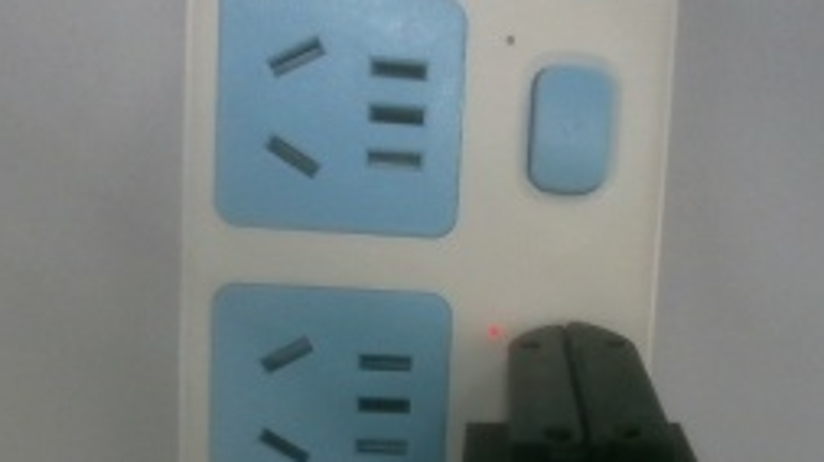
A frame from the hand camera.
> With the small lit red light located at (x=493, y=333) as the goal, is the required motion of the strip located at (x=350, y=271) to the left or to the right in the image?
Right.
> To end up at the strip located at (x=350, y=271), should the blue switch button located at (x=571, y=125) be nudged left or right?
Left.
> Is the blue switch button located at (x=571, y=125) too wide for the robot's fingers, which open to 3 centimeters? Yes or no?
No.
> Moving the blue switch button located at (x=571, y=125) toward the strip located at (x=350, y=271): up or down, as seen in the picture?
Down.
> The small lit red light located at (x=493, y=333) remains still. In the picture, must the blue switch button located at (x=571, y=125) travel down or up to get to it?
Down.
